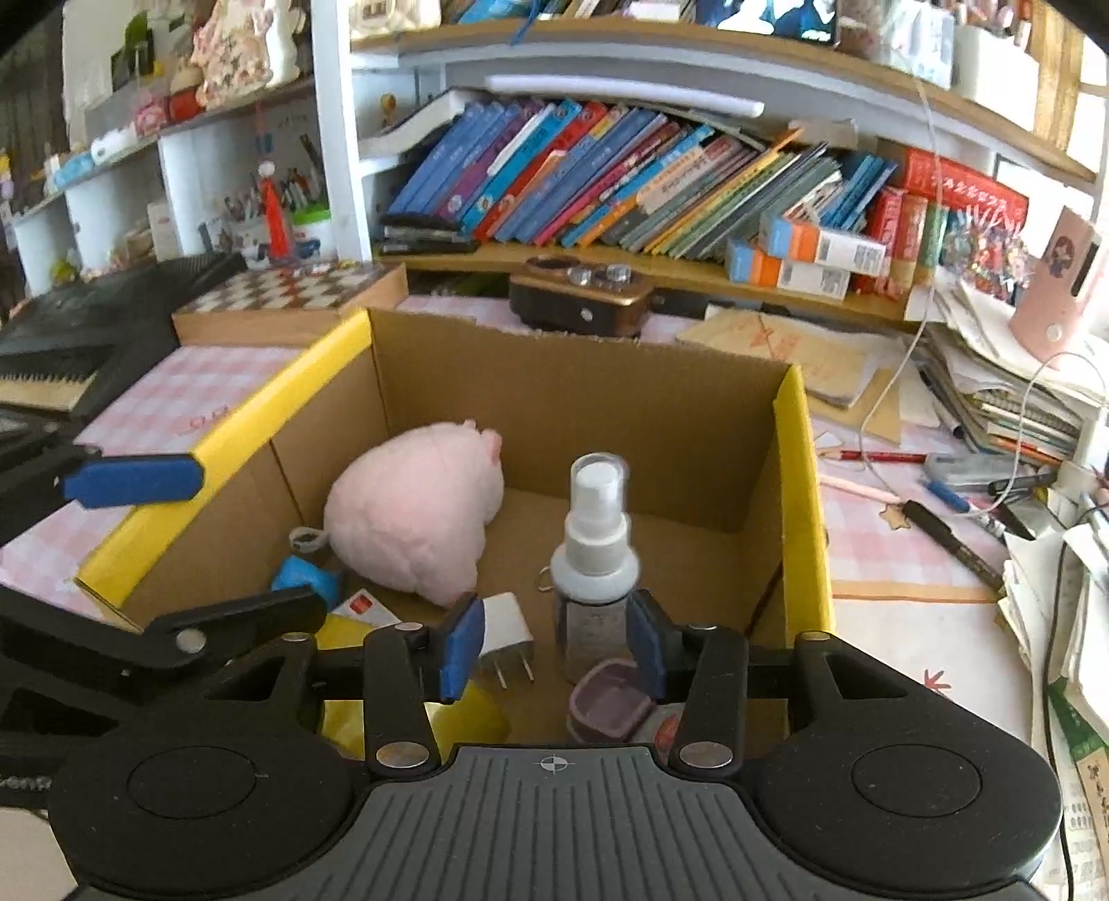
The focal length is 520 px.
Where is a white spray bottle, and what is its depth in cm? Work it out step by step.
Pixel: (595, 564)
Endpoints: (550, 570), (638, 562)
Span in the image = sqrt((638 - 550)^2 + (570 - 562)^2) = 88 px
Real span ≈ 3.1 cm
Depth = focal length * real span / span in the image = 520 * 3.1 / 88 = 18.3 cm
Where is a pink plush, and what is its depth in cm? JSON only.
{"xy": [406, 514], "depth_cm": 22.4}
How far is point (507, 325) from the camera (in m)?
0.52
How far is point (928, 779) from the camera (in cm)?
4.3
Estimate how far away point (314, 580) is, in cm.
22.4
